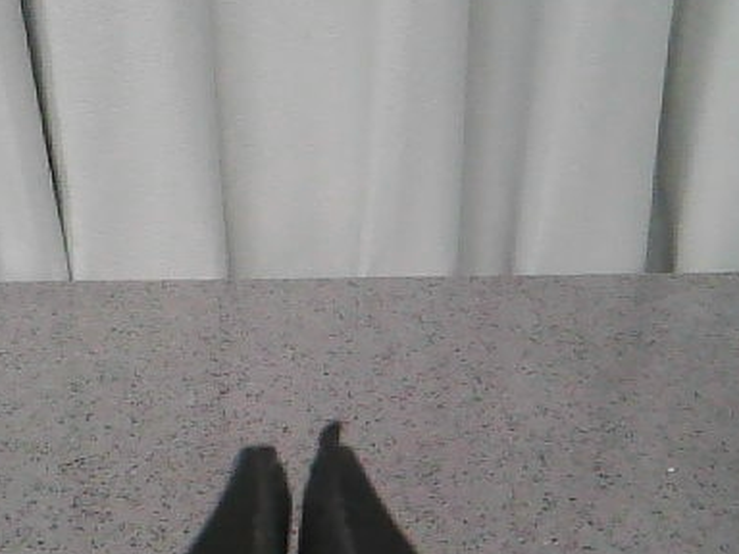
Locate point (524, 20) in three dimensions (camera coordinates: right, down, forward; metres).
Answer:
(0.096, -0.161, 0.599)

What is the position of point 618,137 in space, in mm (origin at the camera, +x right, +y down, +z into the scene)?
(162, -91, 631)

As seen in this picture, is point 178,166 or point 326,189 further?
point 326,189

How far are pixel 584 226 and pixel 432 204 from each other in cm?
10.9

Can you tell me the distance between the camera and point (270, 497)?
3.84 inches

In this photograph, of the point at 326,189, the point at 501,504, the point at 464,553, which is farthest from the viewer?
the point at 326,189

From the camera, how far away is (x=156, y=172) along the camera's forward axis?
592 mm

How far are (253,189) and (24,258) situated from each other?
159 millimetres

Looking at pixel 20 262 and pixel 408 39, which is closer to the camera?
pixel 408 39

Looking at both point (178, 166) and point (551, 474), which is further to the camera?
point (178, 166)

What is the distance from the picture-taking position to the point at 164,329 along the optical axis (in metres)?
0.581

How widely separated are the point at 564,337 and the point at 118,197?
29.6cm

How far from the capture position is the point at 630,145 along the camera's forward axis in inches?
25.14

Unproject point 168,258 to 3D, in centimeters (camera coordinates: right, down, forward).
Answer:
(-13.5, -1.2, 62.7)

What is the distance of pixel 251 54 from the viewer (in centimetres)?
60.3

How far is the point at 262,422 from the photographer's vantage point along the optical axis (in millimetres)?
513

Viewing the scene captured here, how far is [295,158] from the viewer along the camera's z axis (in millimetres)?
632

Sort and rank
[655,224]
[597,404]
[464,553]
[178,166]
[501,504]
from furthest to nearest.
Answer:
[655,224] > [178,166] > [597,404] > [501,504] > [464,553]

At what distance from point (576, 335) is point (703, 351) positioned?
7.5 centimetres

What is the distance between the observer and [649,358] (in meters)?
0.589

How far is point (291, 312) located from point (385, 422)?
0.390ft

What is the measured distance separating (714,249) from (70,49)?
45.4cm

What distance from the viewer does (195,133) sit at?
588 mm
